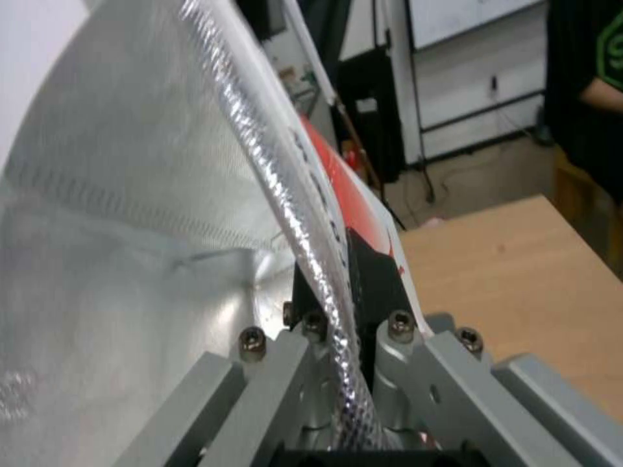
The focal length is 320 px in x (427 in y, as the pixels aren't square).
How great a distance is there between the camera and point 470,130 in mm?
2619

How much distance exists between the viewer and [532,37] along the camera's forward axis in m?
2.337

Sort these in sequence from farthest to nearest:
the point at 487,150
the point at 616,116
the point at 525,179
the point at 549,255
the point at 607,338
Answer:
the point at 487,150 → the point at 525,179 → the point at 616,116 → the point at 549,255 → the point at 607,338

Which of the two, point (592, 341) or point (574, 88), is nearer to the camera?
point (592, 341)

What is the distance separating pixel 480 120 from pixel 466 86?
0.805 ft

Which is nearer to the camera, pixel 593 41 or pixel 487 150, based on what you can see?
pixel 593 41

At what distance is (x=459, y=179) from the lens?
2459 mm

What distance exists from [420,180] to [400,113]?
45.7cm

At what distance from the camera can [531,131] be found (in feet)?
8.399

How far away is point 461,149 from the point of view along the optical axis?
2702 millimetres

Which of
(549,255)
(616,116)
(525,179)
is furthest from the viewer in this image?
(525,179)

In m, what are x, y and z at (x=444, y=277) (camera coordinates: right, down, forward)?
(0.247, 0.062, 0.590)

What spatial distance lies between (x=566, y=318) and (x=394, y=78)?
2.298m

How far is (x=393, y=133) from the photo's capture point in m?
2.629

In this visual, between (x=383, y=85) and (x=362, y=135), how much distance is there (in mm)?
351

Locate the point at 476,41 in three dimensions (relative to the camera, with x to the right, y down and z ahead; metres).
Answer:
(1.255, -1.118, 2.394)

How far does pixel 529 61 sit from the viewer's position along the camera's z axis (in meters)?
2.400

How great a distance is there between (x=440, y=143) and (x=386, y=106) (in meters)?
0.558

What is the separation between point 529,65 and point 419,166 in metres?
0.987

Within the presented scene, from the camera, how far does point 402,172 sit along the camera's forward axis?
2778 millimetres

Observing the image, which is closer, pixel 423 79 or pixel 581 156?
pixel 581 156

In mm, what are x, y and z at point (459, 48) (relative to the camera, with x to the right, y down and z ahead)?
(1138, -1090, 2427)

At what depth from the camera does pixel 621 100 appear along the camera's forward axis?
1223mm
